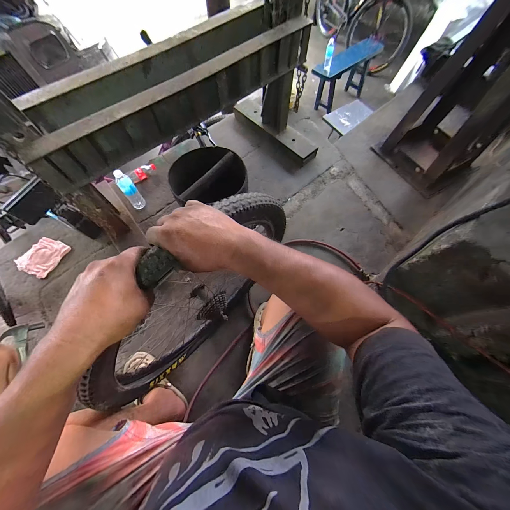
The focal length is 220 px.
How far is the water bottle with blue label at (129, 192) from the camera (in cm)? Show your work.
Endpoints: (115, 169), (143, 208)
True size ≈ 22.5 cm
Size in pixels = sqrt((143 - 115)^2 + (208 - 169)^2) = 48 px
Depth = focal length * true size / size in pixels = 220 * 22.5 / 48 = 103.1 cm
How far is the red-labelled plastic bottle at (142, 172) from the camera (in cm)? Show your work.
Endpoints: (131, 178), (156, 166)
True size ≈ 14.4 cm
Size in pixels = sqrt((156 - 131)^2 + (178 - 166)^2) = 28 px
Depth = focal length * true size / size in pixels = 220 * 14.4 / 28 = 113.1 cm
